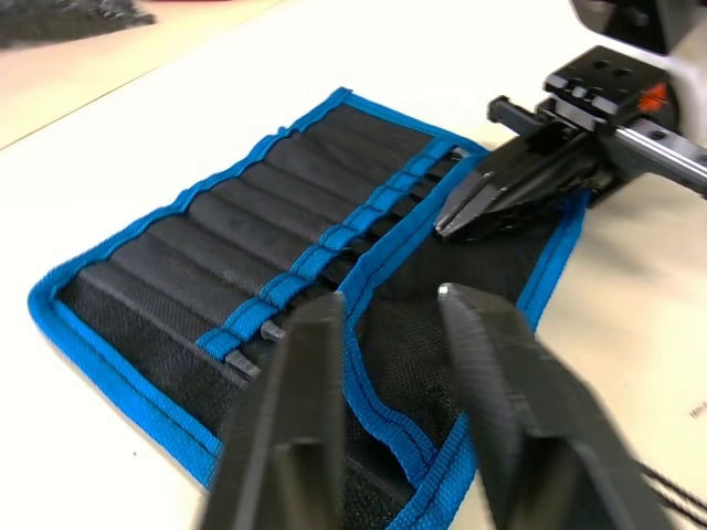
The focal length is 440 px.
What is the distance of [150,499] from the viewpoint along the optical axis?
127 millimetres

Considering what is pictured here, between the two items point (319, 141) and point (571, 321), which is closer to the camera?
point (571, 321)

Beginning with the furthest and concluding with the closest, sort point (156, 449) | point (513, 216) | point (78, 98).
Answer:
point (78, 98), point (513, 216), point (156, 449)

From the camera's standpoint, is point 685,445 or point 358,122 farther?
point 358,122

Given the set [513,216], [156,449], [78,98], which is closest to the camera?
[156,449]

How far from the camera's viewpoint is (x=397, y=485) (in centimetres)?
12.0

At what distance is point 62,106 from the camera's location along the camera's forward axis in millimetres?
249

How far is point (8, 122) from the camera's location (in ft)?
0.766

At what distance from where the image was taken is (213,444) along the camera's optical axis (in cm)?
13.1

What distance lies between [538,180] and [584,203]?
3.9cm

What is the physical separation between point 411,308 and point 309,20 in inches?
12.27

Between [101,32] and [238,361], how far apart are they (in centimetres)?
32.9

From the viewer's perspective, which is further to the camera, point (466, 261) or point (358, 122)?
point (358, 122)

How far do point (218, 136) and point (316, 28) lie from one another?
0.176m

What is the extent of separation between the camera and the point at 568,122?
192 millimetres

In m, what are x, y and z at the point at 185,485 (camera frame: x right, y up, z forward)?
(-0.051, -0.067, 0.130)

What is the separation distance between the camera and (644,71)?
0.176m

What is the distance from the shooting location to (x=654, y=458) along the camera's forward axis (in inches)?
5.48

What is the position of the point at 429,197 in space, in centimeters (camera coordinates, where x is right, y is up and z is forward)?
(3.5, 3.1, 20.6)

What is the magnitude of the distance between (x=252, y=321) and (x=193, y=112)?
0.543 ft

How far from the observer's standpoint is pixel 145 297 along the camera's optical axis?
167mm

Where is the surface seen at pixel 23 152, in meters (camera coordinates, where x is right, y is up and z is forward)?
(-0.182, 0.061, 0.236)

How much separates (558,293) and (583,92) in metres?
0.085
